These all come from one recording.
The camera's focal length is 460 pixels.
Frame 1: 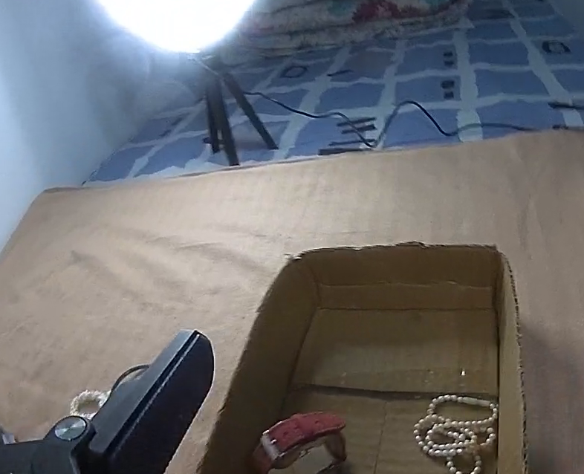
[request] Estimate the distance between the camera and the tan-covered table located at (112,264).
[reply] The tan-covered table located at (112,264) sits about 560 mm away.
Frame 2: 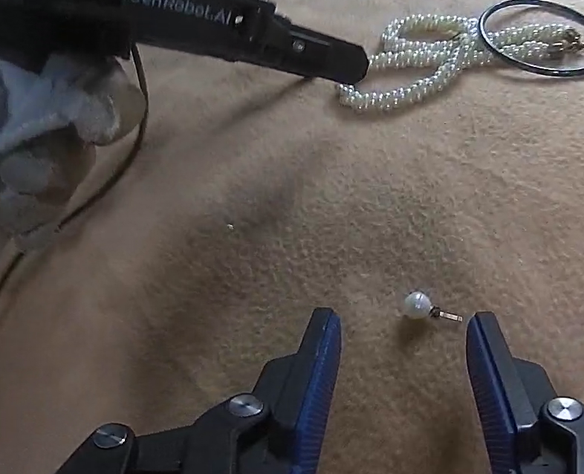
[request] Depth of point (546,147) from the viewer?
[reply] 157 mm from the camera.
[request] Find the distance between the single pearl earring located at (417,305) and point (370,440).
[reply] Around 45 mm.
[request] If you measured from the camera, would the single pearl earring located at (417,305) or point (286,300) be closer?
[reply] The nearer one is the single pearl earring located at (417,305).
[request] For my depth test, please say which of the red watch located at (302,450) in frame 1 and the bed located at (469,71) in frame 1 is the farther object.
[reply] I'd go with the bed.
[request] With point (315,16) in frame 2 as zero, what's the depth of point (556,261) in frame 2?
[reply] Close to -138 mm.
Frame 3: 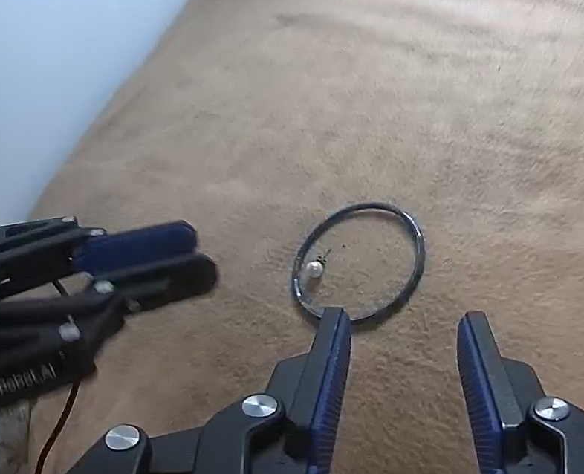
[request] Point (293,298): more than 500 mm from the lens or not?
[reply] no
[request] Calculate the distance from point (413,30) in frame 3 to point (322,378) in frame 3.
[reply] It comes to 305 mm.
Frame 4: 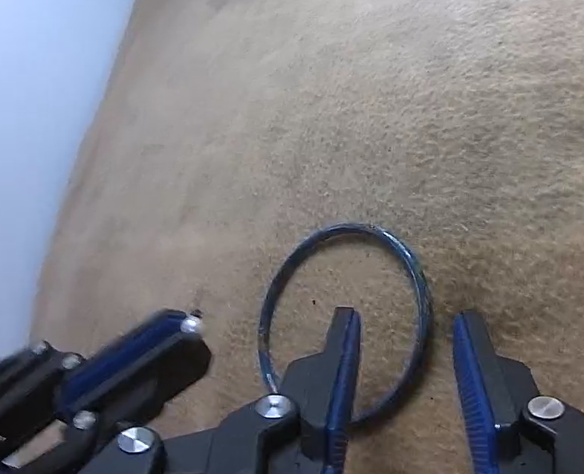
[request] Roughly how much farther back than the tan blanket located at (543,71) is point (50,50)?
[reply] Point (50,50) sits 339 mm further back.
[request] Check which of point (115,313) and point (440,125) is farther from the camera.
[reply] Looks like point (115,313).
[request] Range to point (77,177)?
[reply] The camera is 459 mm from point (77,177).
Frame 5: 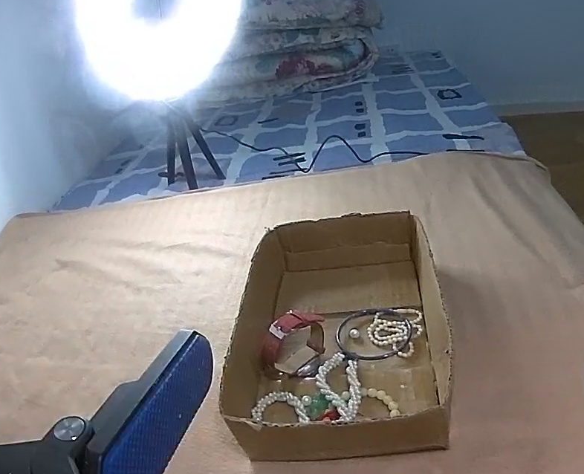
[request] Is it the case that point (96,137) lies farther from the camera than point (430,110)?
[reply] yes
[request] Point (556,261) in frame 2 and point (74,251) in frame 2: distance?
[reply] Just about 229 mm.
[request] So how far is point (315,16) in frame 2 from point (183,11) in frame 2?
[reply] That's roughly 167 mm.
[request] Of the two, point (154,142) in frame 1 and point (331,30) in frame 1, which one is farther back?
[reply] Point (331,30) in frame 1 is more distant.
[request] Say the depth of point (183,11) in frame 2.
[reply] Approximately 128 mm.
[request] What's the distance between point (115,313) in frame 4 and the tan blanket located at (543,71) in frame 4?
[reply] I get 269 mm.
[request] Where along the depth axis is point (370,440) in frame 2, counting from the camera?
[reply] Approximately 128 mm.
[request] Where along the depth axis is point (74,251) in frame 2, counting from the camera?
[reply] Around 231 mm.
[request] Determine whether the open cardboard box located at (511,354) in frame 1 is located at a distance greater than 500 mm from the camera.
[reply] no
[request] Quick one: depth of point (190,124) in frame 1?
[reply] Estimated at 931 mm.
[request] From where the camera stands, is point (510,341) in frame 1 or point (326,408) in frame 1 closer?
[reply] The nearer one is point (510,341) in frame 1.
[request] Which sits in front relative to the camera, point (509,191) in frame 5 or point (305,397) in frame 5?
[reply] Point (305,397) in frame 5 is closer.
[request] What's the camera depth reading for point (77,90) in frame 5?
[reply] 1053 mm from the camera.
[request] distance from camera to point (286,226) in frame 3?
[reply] I'd say 263 mm.
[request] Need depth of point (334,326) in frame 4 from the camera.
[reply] The camera is 114 mm from point (334,326) in frame 4.
